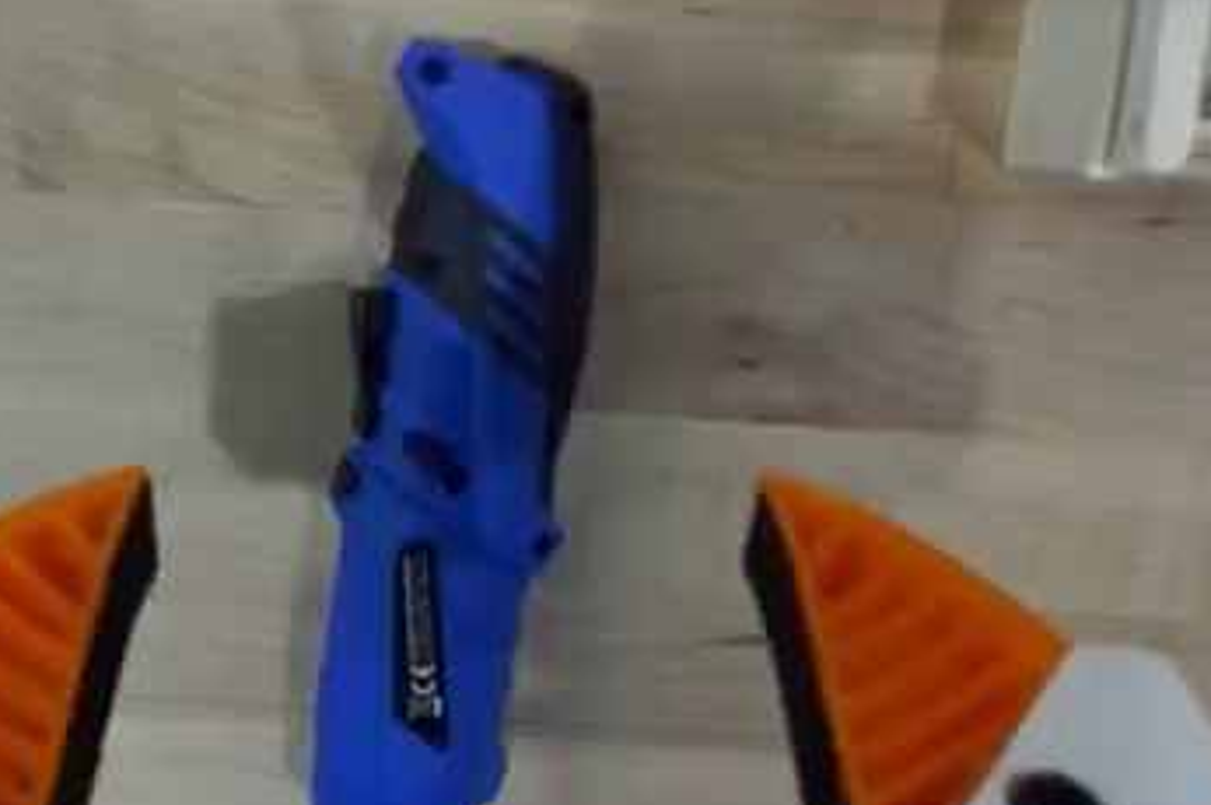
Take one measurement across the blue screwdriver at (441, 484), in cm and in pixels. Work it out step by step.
Physical size ~ 5.2 cm
Edges: (336, 469), (554, 501)
Size in pixels = sqrt((554 - 336)**2 + (501 - 469)**2) = 220 px
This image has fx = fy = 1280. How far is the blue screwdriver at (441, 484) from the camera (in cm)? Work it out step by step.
Distance from the camera = focal length * physical size / size in pixels = 1280 * 5.2 / 220 = 30.3 cm
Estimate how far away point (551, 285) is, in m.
0.29
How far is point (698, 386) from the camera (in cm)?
32.7
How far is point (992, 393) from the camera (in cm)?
32.7
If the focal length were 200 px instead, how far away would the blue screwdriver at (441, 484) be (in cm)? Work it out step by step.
Distance from the camera = focal length * physical size / size in pixels = 200 * 5.2 / 220 = 4.7 cm
